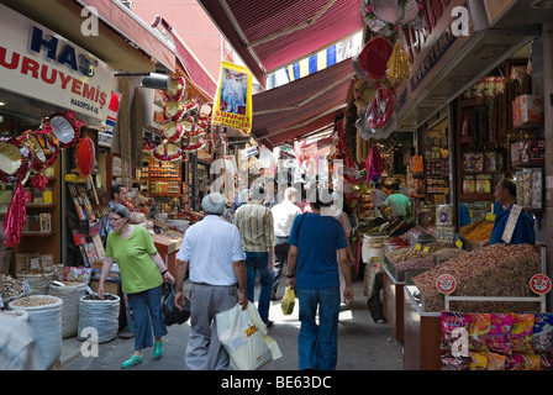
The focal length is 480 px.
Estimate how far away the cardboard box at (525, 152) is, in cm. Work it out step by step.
Endpoints: (510, 151), (544, 151)
Actual span ≈ 26.5 cm
Span in the image = 544 − 510 = 34 px
Depth = focal length × actual span ÷ span in the image = 480 × 26.5 ÷ 34 = 374.1 cm
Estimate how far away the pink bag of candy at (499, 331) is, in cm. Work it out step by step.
Endpoints: (500, 313), (499, 353)
Actual span ≈ 28.5 cm
Span in the image = √((500 − 499)² + (353 − 313)²) = 40 px
Depth = focal length × actual span ÷ span in the image = 480 × 28.5 ÷ 40 = 342.0 cm
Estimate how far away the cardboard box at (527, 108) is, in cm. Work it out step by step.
Endpoints: (526, 94), (526, 125)
Actual span ≈ 24.1 cm
Span in the image = 125 − 94 = 31 px
Depth = focal length × actual span ÷ span in the image = 480 × 24.1 ÷ 31 = 373.2 cm
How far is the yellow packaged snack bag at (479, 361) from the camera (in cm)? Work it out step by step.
Endpoints: (470, 361), (487, 361)
Actual span ≈ 11.9 cm
Span in the image = 487 − 470 = 17 px
Depth = focal length × actual span ÷ span in the image = 480 × 11.9 ÷ 17 = 336.0 cm
